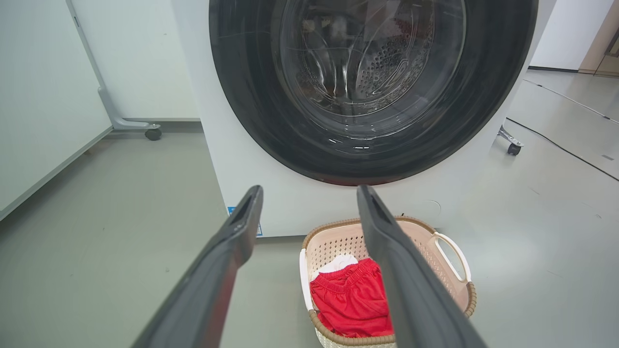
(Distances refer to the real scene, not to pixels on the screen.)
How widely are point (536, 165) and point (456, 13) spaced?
3.535 feet

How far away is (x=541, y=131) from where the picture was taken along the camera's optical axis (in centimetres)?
130.3

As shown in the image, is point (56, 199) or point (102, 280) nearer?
point (102, 280)

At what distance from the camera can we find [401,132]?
45.9cm

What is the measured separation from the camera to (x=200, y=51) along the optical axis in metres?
0.359

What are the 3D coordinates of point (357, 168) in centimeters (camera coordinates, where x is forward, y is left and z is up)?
(46.6, -9.2, 3.3)

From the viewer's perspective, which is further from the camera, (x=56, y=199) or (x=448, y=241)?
(x=56, y=199)

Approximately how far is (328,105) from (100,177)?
899 mm

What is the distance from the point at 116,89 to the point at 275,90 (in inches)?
46.60

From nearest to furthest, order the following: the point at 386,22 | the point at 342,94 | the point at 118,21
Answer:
the point at 386,22
the point at 342,94
the point at 118,21

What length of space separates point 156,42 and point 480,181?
4.895 feet

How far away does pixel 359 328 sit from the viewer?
0.436m

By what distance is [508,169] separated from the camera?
40.21 inches

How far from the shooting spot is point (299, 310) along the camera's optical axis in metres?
0.509

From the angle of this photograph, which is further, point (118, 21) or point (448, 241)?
point (118, 21)

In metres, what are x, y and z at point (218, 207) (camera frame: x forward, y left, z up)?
(0.758, 0.297, -0.070)

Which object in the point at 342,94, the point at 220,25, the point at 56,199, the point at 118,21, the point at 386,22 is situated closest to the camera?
the point at 220,25

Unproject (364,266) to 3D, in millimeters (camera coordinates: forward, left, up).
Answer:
(511, -117, -176)

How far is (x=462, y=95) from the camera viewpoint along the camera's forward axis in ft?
1.376

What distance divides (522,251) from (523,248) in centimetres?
1.7

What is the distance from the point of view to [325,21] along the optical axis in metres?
0.365

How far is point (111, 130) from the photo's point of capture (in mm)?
1156

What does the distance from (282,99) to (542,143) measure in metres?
1.506
